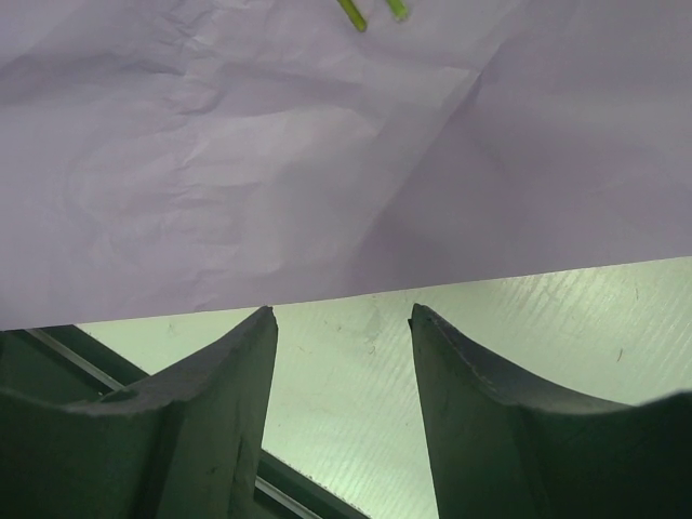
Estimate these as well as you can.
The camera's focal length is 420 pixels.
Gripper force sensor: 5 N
Checking: how far is the point at (188, 501) from my camera right now (inches)? Digits only. 2.8
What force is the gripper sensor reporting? 5 N
How far does the camera sit from the point at (45, 104) (inches)? Digits only. 11.7
Give me the depth of the point at (601, 43). Measure in inches. Digits only. 7.7
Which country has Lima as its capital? Peru
Depth-wise, which is further back, the white table near (519, 324) or the point at (122, 492)? white table near (519, 324)
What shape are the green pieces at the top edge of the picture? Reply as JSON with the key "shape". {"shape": "thin rods"}
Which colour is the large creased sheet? The sheet is pale purple.
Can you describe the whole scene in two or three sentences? A creased sheet of pale purple paper lies across a light-coloured surface, with the ends of two green stem-like pieces just showing at the top. The two dark jaws of a gripper reach in from the bottom of the view. A dark area with a thin metallic strip is visible in the lower left.
